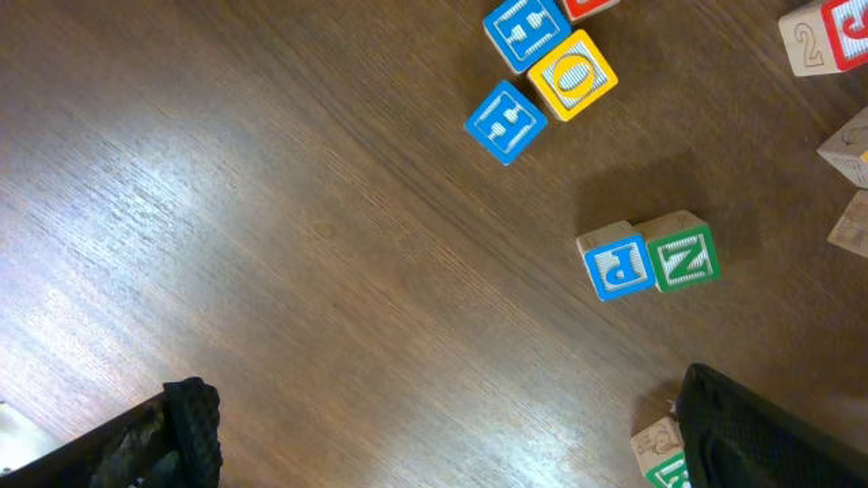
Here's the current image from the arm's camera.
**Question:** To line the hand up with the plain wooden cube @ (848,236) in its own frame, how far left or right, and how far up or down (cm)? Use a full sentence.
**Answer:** In the gripper's own frame, pointing the fingers straight at the plain wooden cube @ (848,236) calls for a shift of 21.4 centimetres to the right and 2.3 centimetres down.

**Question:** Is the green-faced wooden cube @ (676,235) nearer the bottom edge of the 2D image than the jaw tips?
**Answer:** No.

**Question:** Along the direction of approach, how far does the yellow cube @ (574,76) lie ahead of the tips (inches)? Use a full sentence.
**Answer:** The approach depth from the fingertips to the yellow cube @ (574,76) is about 5.8 inches.

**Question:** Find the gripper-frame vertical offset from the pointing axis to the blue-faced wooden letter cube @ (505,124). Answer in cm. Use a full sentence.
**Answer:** The up/down offset of the blue-faced wooden letter cube @ (505,124) from the tool axis, in the gripper's own frame, is 3.0 centimetres up.

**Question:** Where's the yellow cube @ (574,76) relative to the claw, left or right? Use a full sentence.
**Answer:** In this image, the yellow cube @ (574,76) sits on the gripper's right.

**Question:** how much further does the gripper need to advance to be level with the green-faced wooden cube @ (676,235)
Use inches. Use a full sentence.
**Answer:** The approach-axis offset between the TCP and the green-faced wooden cube @ (676,235) is 5.0 inches.

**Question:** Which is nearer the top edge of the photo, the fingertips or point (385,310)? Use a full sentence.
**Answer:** Point (385,310) is nearer the top of the photo than the fingertips.

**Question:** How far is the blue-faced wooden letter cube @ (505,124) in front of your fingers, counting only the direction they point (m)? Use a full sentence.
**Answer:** The forward offset of the blue-faced wooden letter cube @ (505,124) from the gripper's fingertips along the gripper's axis is 0.149 metres.

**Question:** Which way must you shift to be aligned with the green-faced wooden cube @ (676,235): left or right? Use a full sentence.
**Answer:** Relative to the end effector, the green-faced wooden cube @ (676,235) falls on the right.

